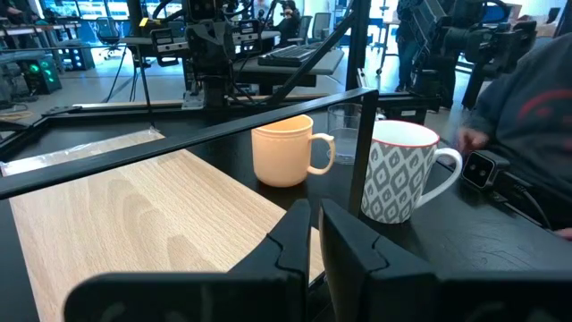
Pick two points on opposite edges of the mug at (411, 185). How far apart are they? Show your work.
Physical size ≈ 11.1 cm
Edges: (406, 220), (420, 126)
Size in the image = √((420 − 406)² + (220 − 126)²) = 95 px
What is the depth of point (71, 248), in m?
0.23
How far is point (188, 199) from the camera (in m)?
0.30
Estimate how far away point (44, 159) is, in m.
0.39
